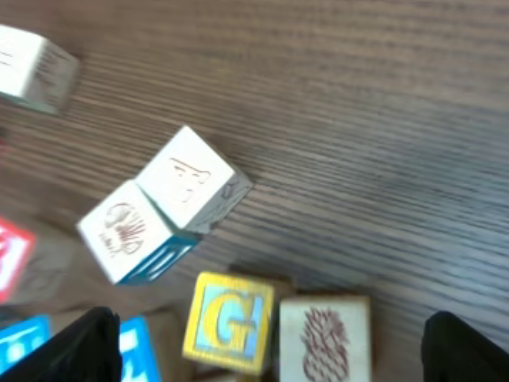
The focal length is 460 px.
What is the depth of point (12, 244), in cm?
19.1
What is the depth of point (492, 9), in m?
0.20
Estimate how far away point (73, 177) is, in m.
0.23
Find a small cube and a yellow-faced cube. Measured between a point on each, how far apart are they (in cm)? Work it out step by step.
Small cube: pixel (325, 347), depth ≈ 15.5 cm
Yellow-faced cube: pixel (227, 335), depth ≈ 16.3 cm
Difference in the image plane ≈ 3.4 cm
Depth difference = 16.3 - 15.5 = 0.8 cm
Total distance = sqrt(difference in the image plane^2 + depth difference^2) = sqrt(3.4^2 + 0.8^2) = 3.5 cm
